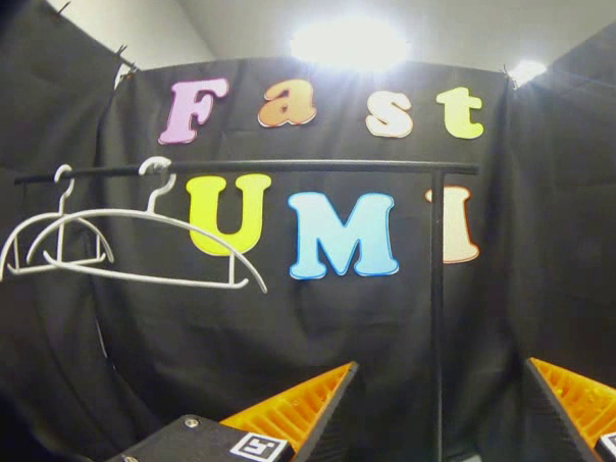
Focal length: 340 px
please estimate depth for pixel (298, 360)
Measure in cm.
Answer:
It's roughly 99.8 cm from the lens.
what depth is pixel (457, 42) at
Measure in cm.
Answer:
233.6 cm, roughly.
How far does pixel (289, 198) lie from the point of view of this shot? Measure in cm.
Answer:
Maybe 112.9 cm.
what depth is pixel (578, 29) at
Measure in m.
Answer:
That's 1.579 m.
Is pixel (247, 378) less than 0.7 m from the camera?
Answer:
no
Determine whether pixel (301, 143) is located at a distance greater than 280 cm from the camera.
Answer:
no
